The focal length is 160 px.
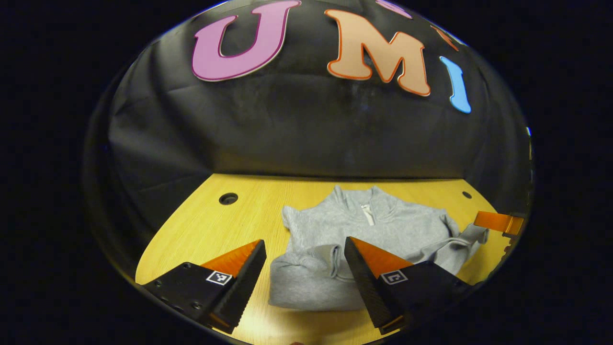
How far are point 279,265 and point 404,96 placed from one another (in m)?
0.485

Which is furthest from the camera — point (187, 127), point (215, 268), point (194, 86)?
point (187, 127)

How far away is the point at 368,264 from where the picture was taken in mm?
86

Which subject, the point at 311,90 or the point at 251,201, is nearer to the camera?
the point at 311,90

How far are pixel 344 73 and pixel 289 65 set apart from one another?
0.125 metres

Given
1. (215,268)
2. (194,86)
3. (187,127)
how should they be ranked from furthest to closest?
(187,127) → (194,86) → (215,268)

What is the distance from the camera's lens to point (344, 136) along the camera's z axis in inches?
13.99

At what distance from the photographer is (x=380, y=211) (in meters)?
0.287

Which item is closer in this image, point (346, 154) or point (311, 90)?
point (311, 90)

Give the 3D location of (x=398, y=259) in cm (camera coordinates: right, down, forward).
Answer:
(7.0, 7.1, 8.4)

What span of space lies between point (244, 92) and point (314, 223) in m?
0.359

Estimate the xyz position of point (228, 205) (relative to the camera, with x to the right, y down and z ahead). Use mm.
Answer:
(-181, 77, 316)

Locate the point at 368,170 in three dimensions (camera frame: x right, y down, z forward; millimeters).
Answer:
(176, -17, 406)

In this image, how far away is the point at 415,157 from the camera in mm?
376

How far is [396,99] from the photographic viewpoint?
0.291 meters

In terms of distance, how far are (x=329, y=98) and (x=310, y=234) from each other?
12.61 inches

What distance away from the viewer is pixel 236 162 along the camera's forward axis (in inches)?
15.92

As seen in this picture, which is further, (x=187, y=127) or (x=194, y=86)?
(x=187, y=127)

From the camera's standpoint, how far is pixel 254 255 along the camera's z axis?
0.106m

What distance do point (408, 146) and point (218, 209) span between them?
0.524 metres

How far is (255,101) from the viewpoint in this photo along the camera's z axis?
30.6 centimetres

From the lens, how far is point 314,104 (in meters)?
0.312

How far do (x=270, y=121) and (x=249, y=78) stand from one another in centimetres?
13.6
